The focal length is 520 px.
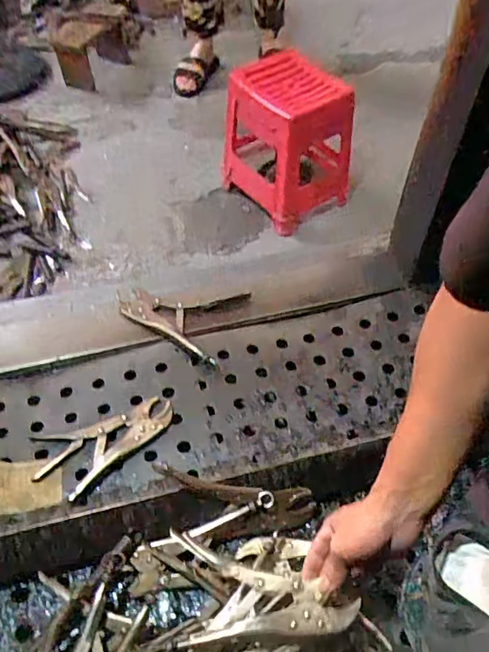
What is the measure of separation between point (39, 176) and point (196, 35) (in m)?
0.831

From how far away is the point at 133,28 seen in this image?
7.406ft

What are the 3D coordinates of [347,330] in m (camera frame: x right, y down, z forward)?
(0.179, 0.024, 0.920)

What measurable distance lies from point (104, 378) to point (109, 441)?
11.9 cm

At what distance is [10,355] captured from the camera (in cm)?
86.7

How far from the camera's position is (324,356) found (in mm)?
888

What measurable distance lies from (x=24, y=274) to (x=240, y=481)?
1014 mm

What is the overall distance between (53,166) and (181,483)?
1.287 m

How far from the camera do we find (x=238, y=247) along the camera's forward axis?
153.1 centimetres

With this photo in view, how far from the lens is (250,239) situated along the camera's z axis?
154.5 cm

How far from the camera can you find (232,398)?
81.4cm

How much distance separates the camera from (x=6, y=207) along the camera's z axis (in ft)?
5.163

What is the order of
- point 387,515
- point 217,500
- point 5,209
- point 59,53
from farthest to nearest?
1. point 59,53
2. point 5,209
3. point 217,500
4. point 387,515

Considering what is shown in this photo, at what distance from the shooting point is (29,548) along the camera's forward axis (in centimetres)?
61.5

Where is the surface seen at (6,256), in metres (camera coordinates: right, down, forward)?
(-0.609, -0.143, 1.482)

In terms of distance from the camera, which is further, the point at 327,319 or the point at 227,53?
the point at 227,53

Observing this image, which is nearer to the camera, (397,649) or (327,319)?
(397,649)

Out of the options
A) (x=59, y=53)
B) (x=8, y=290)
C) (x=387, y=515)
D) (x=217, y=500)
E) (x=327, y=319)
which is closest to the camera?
(x=387, y=515)

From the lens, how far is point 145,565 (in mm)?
619

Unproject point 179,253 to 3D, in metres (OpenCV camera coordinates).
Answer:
(-0.173, -0.161, 1.551)

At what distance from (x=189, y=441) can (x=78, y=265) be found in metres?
0.846

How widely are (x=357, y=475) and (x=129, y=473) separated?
321mm

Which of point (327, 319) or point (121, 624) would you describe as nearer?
point (121, 624)
